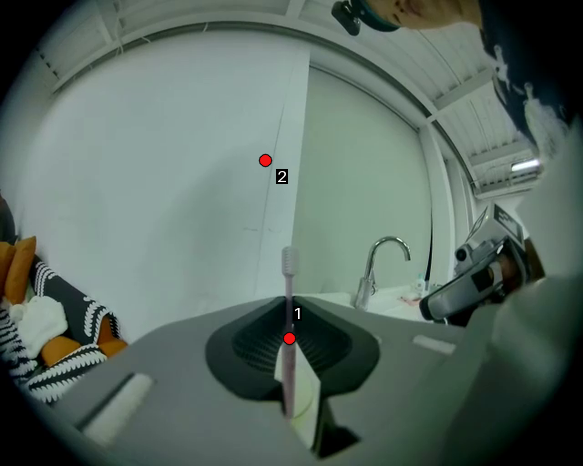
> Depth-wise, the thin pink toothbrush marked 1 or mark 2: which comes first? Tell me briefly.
The thin pink toothbrush marked 1 is nearer the lens.
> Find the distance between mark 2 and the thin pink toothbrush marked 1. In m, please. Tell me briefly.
approx 0.463 metres
